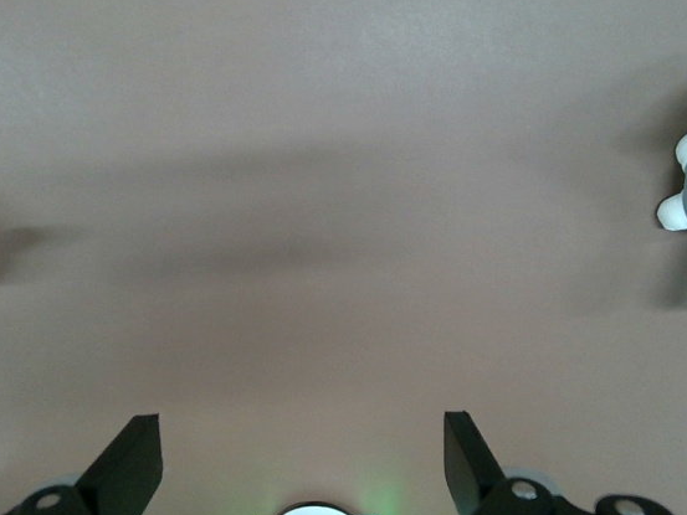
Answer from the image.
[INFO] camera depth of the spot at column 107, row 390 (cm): 64.1
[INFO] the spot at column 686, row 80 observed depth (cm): 50.6
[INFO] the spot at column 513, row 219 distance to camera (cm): 55.9
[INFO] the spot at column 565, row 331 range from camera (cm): 60.8
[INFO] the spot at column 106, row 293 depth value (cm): 59.3
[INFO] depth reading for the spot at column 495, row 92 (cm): 51.1
